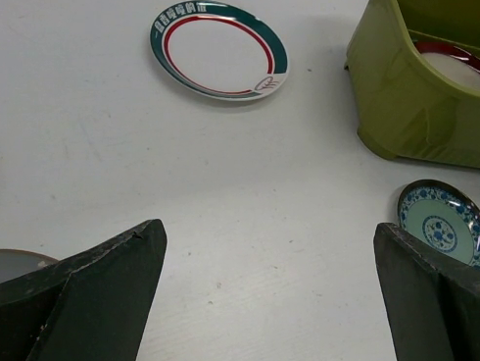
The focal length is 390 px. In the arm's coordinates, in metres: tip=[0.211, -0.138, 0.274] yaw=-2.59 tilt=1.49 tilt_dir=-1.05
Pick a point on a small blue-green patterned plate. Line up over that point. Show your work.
Small blue-green patterned plate: pixel (436, 213)
Where the gripper would land: (184, 354)
Offset right in the picture ≈ 0.313 m
Offset up in the picture ≈ 0.201 m
Picture right, in the arm's axes = (cos(yaw), sin(yaw)) = (cos(-2.59), sin(-2.59)) = (-0.852, -0.524)
Picture up, in the arm's axes = (-sin(yaw), cos(yaw)) = (0.524, -0.852)
Move = offset right × picture right + offset up × picture up = 0.313 × (-0.852, -0.524) + 0.201 × (0.524, -0.852) = (-0.161, -0.335) m
Target = tip + move = (0.211, -0.138) + (-0.161, -0.335) = (0.050, -0.473) m
Length of the move = √((-0.161)² + (-0.335)²) = 0.372 m
Lined up already (within 0.02 m)? 0.372 ≥ 0.02, so no
